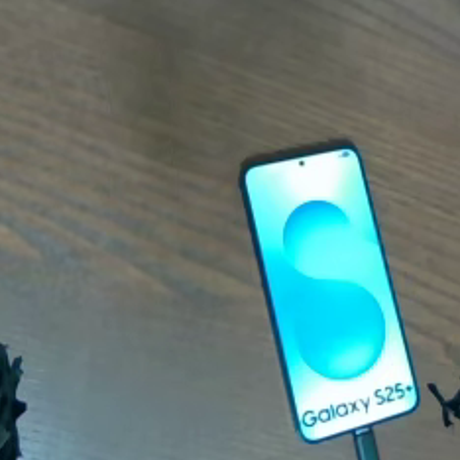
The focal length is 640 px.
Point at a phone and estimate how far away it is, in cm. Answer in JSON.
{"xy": [343, 350], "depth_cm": 35.9}
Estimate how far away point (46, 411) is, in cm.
32.6
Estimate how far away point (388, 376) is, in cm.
36.2
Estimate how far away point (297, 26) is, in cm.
40.2
